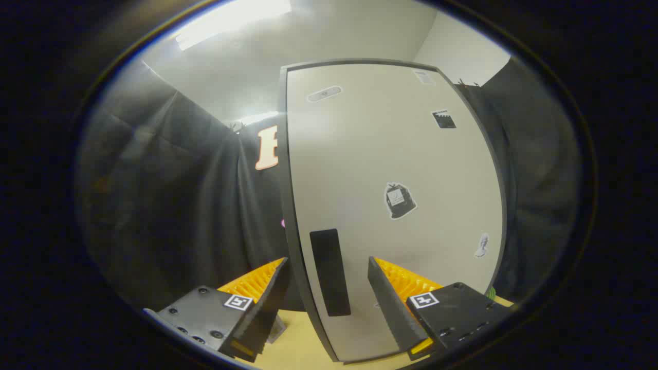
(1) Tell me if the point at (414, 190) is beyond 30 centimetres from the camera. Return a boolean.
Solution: False
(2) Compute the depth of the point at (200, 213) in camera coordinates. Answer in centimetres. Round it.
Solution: 56 centimetres.
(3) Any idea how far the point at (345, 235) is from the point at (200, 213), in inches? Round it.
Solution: 28 inches.
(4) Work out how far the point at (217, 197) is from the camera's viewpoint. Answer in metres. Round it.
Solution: 0.67 metres.
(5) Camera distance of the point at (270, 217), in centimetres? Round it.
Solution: 77 centimetres.
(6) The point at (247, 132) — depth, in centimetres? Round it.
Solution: 90 centimetres.
